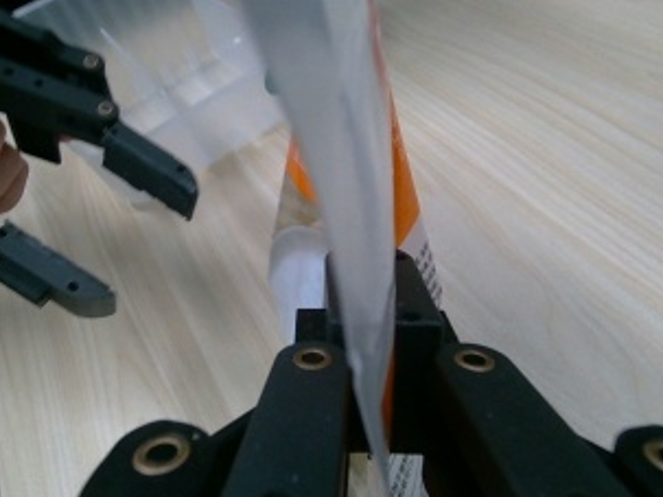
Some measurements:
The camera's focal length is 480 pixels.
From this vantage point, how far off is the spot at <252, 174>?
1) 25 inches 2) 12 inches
2)
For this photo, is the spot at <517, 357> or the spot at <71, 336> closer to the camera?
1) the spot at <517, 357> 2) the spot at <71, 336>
1)
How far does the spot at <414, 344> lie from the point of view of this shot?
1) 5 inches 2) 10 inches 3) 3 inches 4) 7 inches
3)
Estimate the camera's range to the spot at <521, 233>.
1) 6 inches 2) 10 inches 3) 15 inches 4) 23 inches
2)
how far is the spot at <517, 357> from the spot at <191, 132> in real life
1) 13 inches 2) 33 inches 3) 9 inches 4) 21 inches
3)
